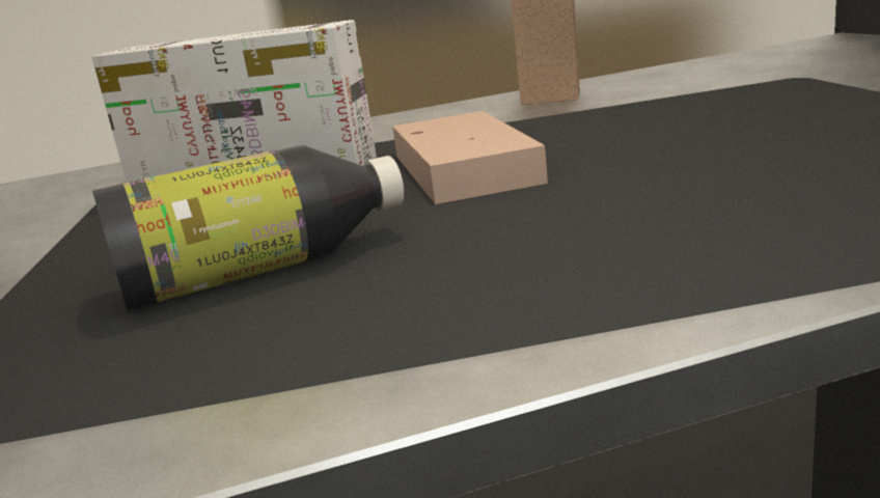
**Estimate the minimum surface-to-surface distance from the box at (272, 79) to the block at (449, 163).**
about 2 cm

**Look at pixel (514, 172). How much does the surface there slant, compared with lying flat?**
about 90°

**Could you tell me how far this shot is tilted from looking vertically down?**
about 70°

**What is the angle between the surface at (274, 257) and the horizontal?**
about 55°

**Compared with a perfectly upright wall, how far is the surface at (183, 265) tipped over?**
about 14°

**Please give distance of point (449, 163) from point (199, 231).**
about 18 cm

